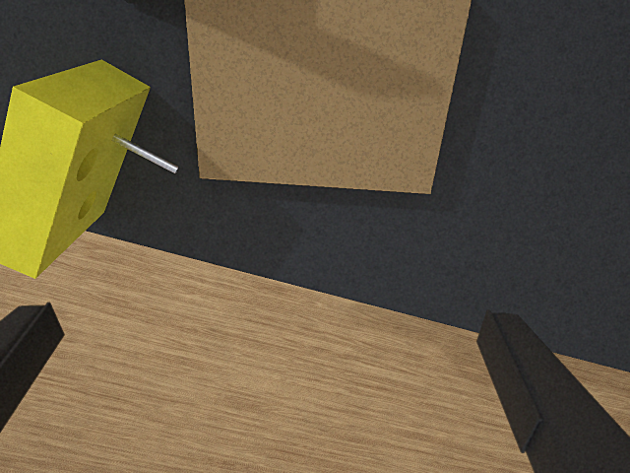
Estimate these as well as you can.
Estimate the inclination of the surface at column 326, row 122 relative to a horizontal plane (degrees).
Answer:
0
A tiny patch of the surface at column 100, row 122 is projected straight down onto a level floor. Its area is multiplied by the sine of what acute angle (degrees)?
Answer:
0
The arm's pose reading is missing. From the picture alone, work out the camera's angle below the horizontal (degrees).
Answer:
60
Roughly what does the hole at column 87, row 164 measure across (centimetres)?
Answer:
3.0
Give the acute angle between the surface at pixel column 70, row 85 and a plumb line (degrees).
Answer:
0
